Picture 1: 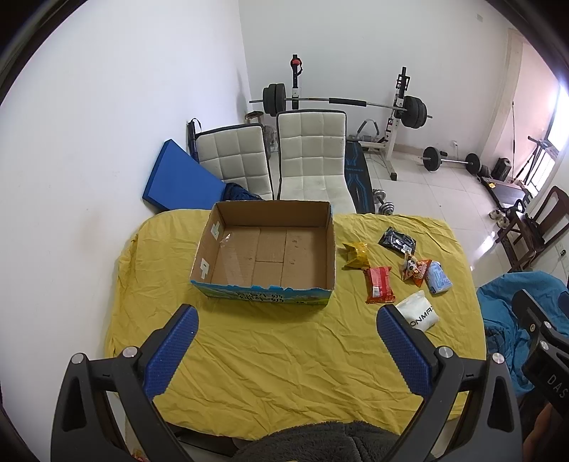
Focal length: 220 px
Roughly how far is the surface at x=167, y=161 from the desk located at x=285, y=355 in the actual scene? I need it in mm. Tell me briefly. Looks like 832 millimetres.
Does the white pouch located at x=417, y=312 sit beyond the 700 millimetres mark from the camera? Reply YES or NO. NO
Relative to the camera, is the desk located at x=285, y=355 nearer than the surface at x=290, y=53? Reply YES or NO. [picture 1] YES
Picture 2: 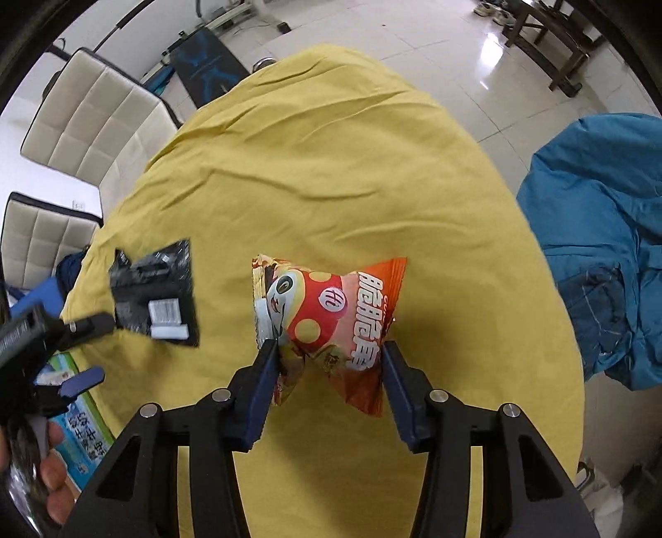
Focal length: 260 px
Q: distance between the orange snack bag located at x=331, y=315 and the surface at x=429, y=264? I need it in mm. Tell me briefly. I get 69 millimetres.
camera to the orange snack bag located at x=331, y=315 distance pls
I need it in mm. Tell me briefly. 104 millimetres, roughly.
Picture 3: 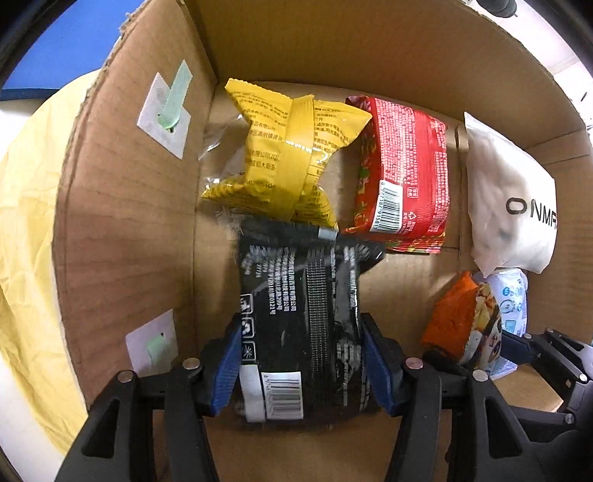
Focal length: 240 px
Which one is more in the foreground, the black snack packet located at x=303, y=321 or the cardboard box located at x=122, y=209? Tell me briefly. The cardboard box is closer.
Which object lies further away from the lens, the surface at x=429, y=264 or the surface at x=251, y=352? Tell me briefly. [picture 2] The surface at x=251, y=352 is farther.
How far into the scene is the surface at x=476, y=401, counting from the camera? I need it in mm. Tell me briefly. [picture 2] The surface at x=476, y=401 sits about 135 millimetres away.
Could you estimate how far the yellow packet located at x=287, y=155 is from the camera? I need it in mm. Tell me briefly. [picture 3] I'd estimate 95 millimetres.
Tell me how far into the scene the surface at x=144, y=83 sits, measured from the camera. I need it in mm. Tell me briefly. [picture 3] It's 69 millimetres away.
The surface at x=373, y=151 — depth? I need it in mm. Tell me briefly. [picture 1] 2254 millimetres.
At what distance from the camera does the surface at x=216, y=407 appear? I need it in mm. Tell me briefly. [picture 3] The camera is 58 millimetres from the surface at x=216, y=407.
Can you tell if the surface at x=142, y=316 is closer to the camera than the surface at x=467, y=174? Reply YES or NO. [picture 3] YES
